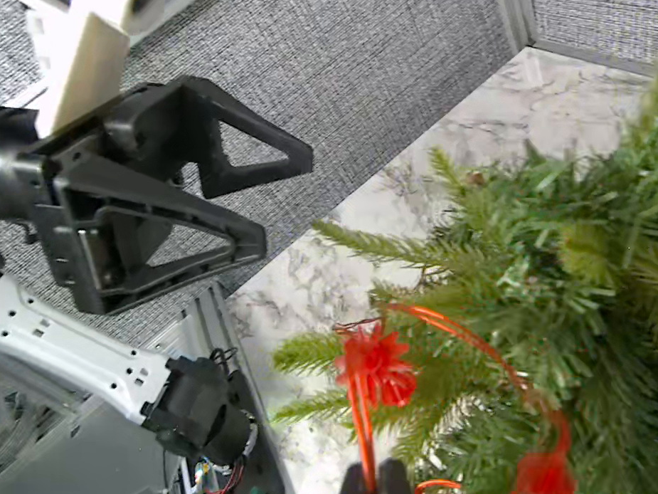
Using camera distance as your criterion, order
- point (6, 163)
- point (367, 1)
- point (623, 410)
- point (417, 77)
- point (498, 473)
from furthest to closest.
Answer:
point (417, 77), point (367, 1), point (6, 163), point (498, 473), point (623, 410)

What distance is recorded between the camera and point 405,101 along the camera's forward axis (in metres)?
0.894

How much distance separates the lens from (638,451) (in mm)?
187

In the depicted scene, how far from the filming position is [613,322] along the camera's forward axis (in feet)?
0.583

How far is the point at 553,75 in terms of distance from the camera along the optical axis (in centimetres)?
77.7

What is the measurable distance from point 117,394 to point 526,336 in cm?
46.3

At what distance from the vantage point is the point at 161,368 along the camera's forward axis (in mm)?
543

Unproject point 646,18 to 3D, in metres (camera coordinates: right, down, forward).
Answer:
(0.477, -0.318, 0.654)

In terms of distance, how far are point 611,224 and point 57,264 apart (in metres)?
0.225

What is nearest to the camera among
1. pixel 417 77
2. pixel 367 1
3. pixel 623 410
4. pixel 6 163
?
pixel 623 410

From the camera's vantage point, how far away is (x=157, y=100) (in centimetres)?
24.5

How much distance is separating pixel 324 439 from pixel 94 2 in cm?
50.3

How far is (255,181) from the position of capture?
0.905 ft

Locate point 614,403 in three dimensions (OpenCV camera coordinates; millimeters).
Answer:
(112, 57, 179)

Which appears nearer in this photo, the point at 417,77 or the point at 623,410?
the point at 623,410

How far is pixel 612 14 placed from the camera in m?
0.704

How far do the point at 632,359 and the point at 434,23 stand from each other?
2.599 ft

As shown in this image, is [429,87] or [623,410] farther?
[429,87]

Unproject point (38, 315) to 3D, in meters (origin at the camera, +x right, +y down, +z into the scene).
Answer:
(-0.286, 0.062, 0.511)

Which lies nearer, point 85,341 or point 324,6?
point 85,341

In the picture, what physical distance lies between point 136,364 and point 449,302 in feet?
1.407

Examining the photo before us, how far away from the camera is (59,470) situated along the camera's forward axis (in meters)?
0.794

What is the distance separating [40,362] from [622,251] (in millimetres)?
539
